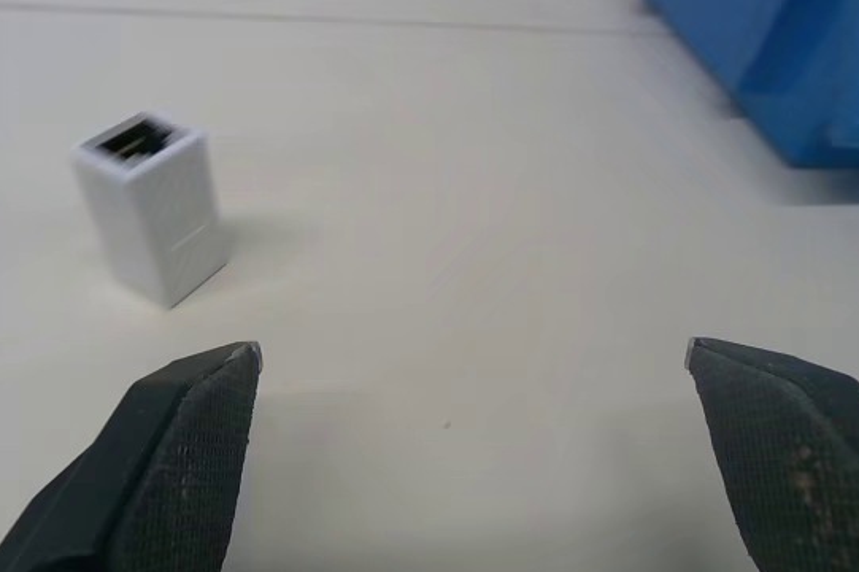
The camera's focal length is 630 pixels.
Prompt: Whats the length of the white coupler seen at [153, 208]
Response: The length of the white coupler seen at [153, 208] is about 1.6 in.

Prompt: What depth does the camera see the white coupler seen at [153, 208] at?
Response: In camera coordinates, the white coupler seen at [153, 208] has a depth of 5.0 in.

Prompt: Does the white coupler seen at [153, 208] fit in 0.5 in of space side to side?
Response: nope

